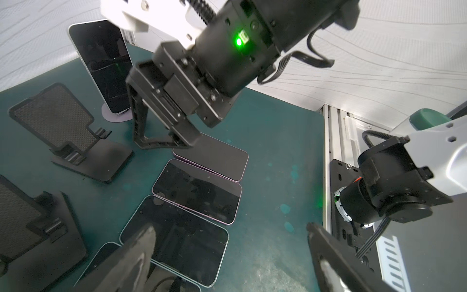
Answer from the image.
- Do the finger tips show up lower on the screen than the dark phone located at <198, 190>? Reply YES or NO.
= YES.
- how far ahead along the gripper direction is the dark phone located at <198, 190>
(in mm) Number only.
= 161
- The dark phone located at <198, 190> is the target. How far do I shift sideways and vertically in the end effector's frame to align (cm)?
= left: 5 and down: 12
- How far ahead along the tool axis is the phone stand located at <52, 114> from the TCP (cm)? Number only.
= 15
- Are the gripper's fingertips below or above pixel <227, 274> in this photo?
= Above.
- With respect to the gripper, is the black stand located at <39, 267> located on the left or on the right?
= left
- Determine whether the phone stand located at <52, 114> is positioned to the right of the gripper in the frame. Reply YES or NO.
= NO.
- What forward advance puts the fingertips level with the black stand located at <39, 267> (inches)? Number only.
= 2
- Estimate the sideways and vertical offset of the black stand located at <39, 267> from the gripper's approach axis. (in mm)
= left: 234 and down: 134
